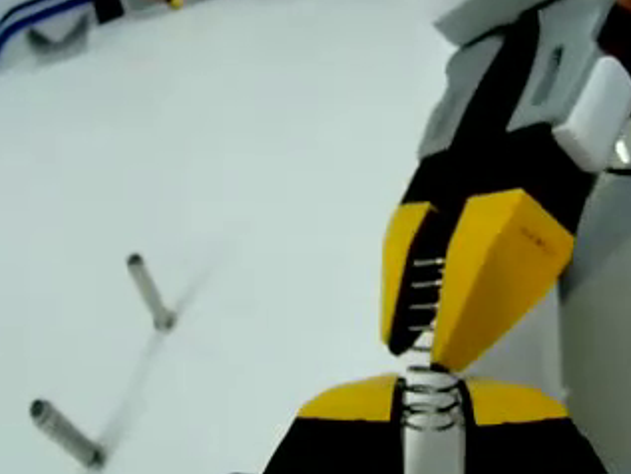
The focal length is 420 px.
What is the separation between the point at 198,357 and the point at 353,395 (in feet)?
0.587

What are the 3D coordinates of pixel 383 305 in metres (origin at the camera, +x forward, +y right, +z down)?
(0.129, 0.020, 0.021)

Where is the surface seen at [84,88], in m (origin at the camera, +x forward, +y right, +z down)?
(0.624, -0.415, -0.230)

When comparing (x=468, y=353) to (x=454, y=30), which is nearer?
(x=468, y=353)

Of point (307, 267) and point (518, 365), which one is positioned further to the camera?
point (307, 267)

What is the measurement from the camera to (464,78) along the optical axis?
0.150 meters

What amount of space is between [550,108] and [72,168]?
48.0 centimetres

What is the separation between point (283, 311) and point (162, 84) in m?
0.480

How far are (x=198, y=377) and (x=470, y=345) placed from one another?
0.612 feet

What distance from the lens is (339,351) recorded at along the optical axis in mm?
248

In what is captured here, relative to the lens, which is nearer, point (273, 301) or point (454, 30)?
point (454, 30)

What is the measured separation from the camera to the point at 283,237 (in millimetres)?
328

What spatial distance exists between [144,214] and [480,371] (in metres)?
0.297

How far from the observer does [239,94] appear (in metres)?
0.547

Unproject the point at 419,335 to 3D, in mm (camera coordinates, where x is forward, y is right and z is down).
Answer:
(116, 28, 29)

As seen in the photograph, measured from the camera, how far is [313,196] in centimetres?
36.7

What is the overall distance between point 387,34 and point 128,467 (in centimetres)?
81.1

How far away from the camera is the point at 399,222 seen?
0.455 ft

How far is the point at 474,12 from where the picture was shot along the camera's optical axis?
0.139 m

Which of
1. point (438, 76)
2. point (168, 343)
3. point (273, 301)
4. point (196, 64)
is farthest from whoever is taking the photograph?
point (196, 64)

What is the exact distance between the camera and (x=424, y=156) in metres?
0.150

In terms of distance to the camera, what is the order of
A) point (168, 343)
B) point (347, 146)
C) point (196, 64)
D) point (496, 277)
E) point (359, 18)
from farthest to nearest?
point (359, 18), point (196, 64), point (347, 146), point (168, 343), point (496, 277)

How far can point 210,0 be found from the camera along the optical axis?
3.834 feet
